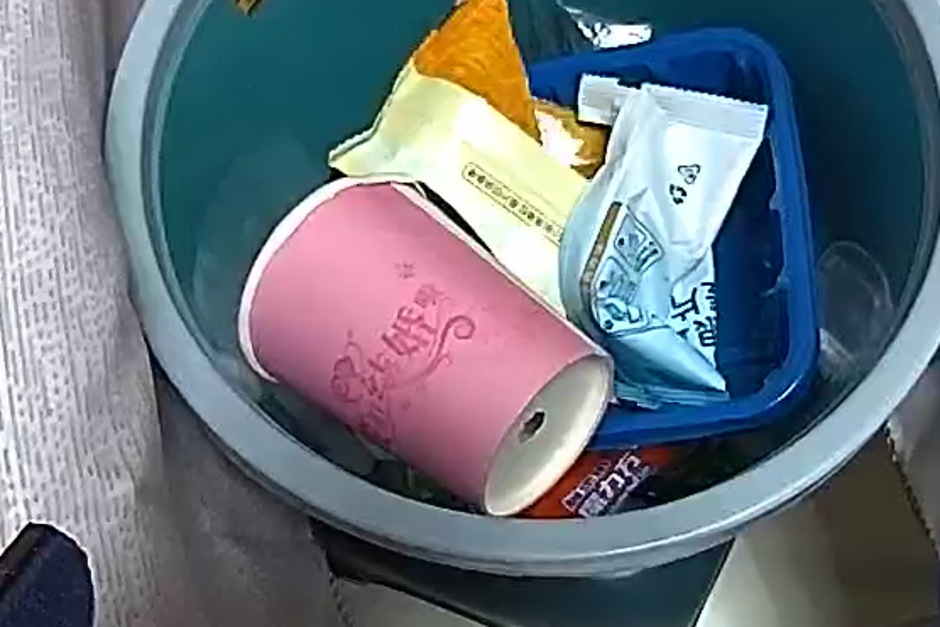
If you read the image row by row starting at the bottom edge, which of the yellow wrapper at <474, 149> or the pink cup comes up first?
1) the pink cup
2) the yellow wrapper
1
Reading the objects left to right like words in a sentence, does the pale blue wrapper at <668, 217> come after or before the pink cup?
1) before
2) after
2
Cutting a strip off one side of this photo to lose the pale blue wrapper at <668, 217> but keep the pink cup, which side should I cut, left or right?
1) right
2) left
1
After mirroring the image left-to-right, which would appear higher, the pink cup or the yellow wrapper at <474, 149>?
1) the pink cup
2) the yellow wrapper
2
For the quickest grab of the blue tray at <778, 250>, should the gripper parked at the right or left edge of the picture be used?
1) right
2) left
1
